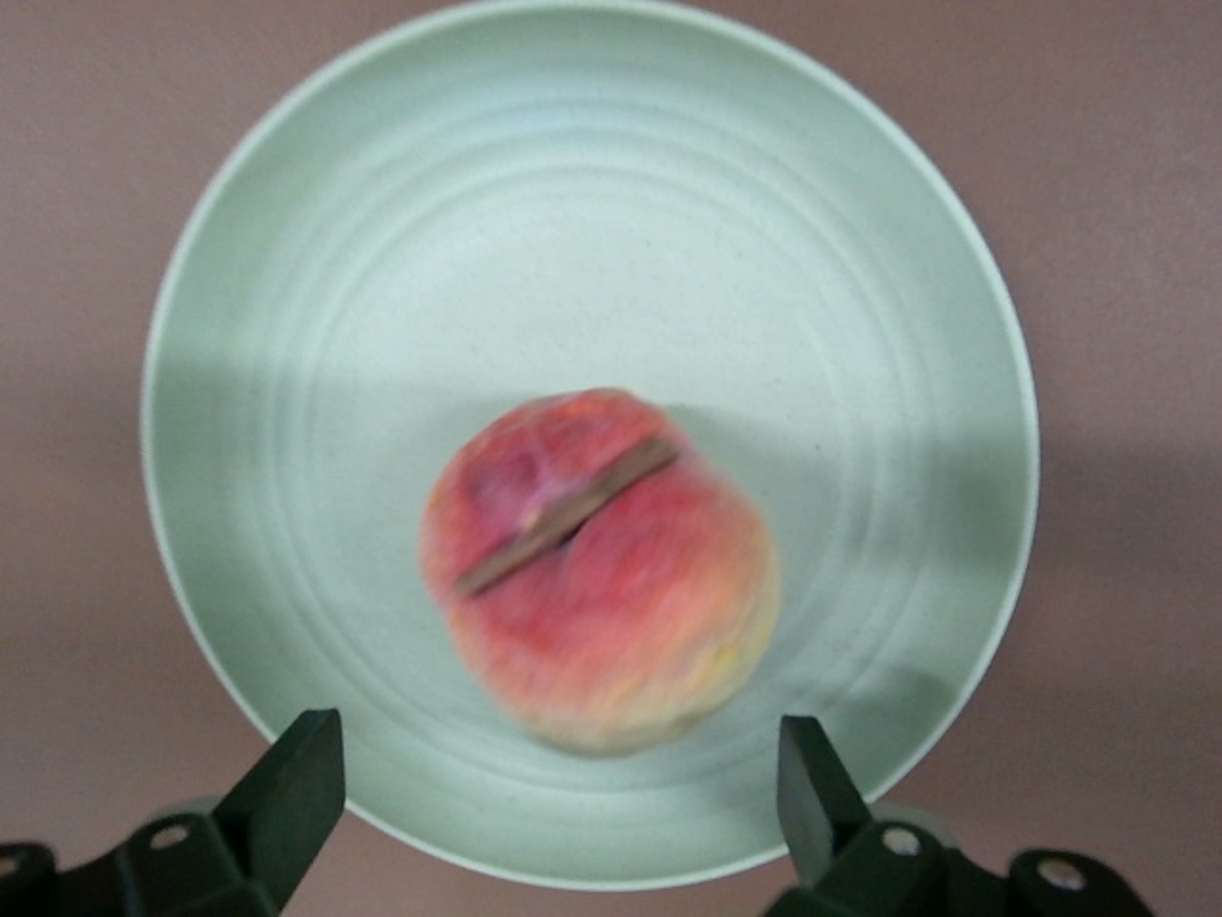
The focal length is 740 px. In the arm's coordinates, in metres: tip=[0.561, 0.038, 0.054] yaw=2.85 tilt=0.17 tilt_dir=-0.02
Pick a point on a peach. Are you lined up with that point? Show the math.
Peach: pixel (625, 631)
Spot straight below the gripper: (572, 718)
Gap right in the image ≈ 0.012 m
Gap up in the image ≈ 0.021 m
Image right, in the arm's axes = (cos(yaw), sin(yaw)) = (cos(2.85), sin(2.85)) = (-0.958, 0.287)
Image up, in the arm's axes = (-sin(yaw), cos(yaw)) = (-0.287, -0.958)
Move = gap right × image right + gap up × image up = 0.012 × (-0.958, 0.287) + 0.021 × (-0.287, -0.958) = (-0.018, -0.017) m
Goal = tip + move = (0.561, 0.038) + (-0.018, -0.017) = (0.543, 0.021) m
Length of the move = √((-0.018)² + (-0.017)²) = 0.025 m
Lined up (within 0.02 m)? 0.025 ≥ 0.02, so no
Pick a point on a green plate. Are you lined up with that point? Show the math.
Green plate: pixel (520, 201)
Spot straight below the gripper: (572, 718)
Gap right in the image ≈ -0.020 m
Gap up in the image ≈ 0.122 m
Image right, in the arm's axes = (cos(yaw), sin(yaw)) = (cos(2.85), sin(2.85)) = (-0.958, 0.287)
Image up, in the arm's axes = (-sin(yaw), cos(yaw)) = (-0.287, -0.958)
Move = gap right × image right + gap up × image up = -0.020 × (-0.958, 0.287) + 0.122 × (-0.287, -0.958) = (-0.016, -0.123) m
Goal = tip + move = (0.561, 0.038) + (-0.016, -0.123) = (0.545, -0.085) m
Length of the move = √((-0.016)² + (-0.123)²) = 0.124 m
Lined up (within 0.02 m)? 0.124 ≥ 0.02, so no
